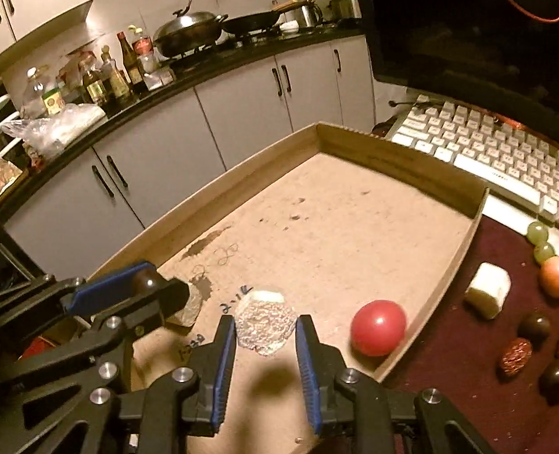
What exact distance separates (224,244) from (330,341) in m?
0.12

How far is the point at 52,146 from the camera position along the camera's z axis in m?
0.59

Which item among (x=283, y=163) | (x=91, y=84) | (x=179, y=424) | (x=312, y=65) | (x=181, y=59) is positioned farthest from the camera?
(x=312, y=65)

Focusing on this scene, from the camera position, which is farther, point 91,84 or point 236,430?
point 91,84

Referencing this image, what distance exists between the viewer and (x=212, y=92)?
0.87 meters

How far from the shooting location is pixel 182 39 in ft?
2.84

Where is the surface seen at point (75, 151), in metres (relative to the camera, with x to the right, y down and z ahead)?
(-0.584, -0.240, 0.621)

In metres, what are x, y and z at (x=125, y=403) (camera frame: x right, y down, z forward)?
(-0.045, 0.051, 0.059)

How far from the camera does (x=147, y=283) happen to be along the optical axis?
135mm

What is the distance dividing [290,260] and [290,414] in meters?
0.11

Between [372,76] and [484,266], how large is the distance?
65.69 inches

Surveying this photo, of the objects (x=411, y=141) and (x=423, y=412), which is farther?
(x=411, y=141)

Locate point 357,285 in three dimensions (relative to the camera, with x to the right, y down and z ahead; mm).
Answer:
(55, 40, 184)

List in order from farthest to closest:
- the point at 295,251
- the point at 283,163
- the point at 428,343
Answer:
the point at 283,163 → the point at 295,251 → the point at 428,343

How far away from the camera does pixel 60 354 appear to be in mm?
69

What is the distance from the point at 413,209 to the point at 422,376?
0.478 ft

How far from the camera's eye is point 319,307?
0.18m

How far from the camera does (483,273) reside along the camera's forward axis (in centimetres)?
14.8

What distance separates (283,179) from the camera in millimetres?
295

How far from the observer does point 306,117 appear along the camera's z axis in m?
1.24

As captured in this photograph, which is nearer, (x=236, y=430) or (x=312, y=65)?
(x=236, y=430)

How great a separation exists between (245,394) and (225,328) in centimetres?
7.3

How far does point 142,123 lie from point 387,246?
0.82 meters
